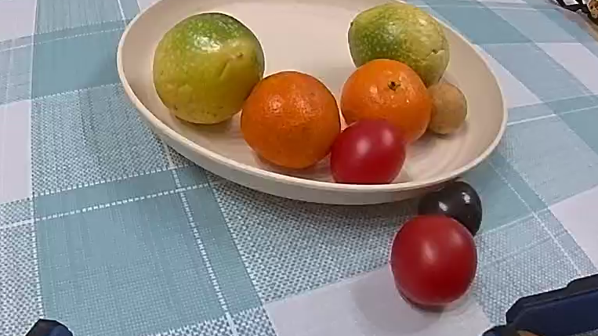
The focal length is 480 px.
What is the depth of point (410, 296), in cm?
15.6
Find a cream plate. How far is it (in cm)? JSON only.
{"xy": [298, 18], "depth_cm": 29.9}
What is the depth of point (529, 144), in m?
0.246
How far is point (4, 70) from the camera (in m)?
0.244
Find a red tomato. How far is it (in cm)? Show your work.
Location: (433, 247)
Edge pixels: (433, 214), (433, 307)
Span in pixels = 307 - 214 = 93 px
True span ≈ 3.2 cm
Distance = focal length · true span / span in pixels = 480 · 3.2 / 93 = 16.5 cm
